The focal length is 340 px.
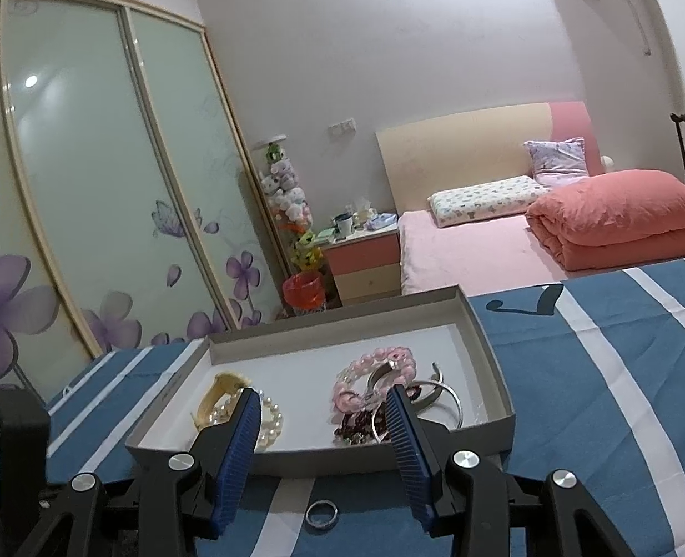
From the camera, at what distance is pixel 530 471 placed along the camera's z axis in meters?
0.165

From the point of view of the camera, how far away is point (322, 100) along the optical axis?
2.006 m

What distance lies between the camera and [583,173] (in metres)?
1.648

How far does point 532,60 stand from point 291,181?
1.805m

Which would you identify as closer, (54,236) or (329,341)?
(329,341)

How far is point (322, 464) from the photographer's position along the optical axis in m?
0.203

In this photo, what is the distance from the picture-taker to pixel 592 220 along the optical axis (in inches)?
33.36

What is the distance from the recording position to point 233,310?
1744mm

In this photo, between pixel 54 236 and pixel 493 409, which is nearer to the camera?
pixel 493 409

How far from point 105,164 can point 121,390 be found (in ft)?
3.584

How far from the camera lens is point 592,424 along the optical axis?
0.576 feet

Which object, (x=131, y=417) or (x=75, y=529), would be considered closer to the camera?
(x=75, y=529)

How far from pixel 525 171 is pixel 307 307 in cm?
160.9

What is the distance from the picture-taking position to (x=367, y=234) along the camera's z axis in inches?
76.47

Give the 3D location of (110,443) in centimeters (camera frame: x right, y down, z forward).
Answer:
(-27.3, 18.9, 29.9)

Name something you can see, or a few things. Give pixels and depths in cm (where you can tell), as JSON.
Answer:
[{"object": "folded coral duvet", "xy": [618, 215]}, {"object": "pink bed", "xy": [490, 242], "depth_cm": 135.8}]

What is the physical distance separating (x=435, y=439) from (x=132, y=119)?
170.6cm

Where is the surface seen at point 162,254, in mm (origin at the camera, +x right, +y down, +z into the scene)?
(-778, -117, 1343)
